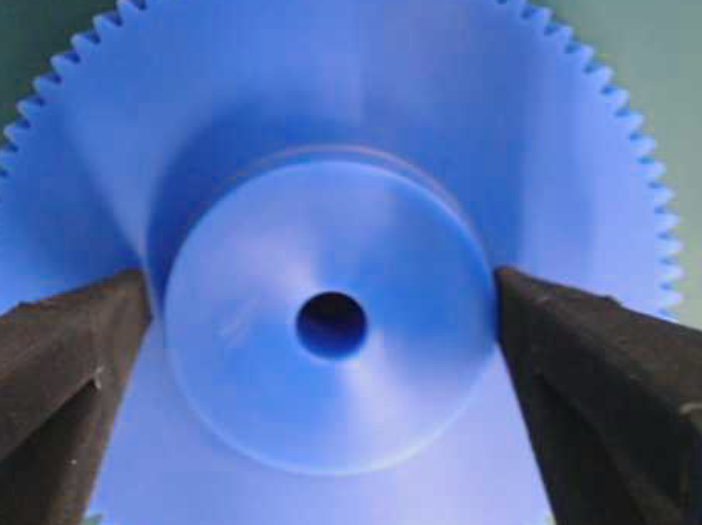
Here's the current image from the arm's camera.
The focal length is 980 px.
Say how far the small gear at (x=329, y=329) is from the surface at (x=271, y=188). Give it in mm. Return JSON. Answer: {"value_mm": 30}
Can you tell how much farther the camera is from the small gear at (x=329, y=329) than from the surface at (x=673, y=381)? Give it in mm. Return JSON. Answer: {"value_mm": 71}
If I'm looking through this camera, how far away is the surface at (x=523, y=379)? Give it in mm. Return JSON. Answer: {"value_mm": 149}
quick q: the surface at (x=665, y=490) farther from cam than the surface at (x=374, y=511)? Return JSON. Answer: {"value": false}
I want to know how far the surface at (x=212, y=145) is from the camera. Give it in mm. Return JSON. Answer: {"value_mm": 170}
